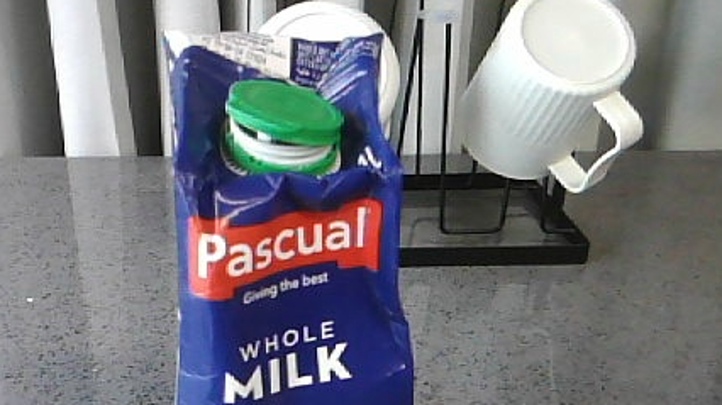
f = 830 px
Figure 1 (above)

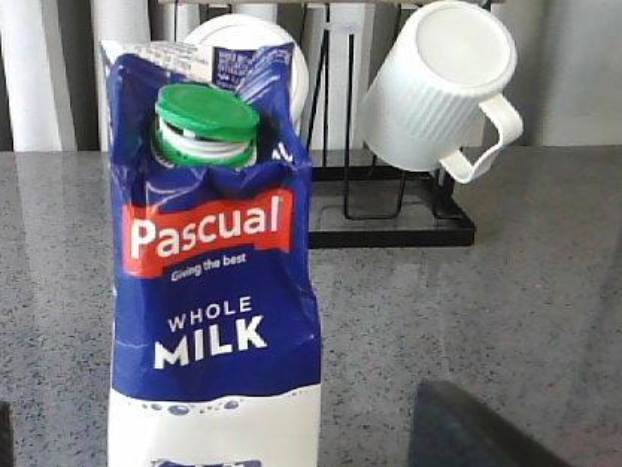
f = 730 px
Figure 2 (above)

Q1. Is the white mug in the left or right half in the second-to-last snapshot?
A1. right

